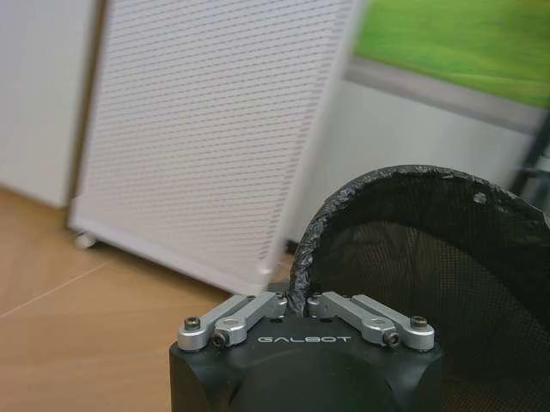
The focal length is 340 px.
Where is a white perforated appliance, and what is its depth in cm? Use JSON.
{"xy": [210, 94], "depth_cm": 71.8}
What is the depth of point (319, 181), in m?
1.15
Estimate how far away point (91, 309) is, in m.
0.66
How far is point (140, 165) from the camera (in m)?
0.78
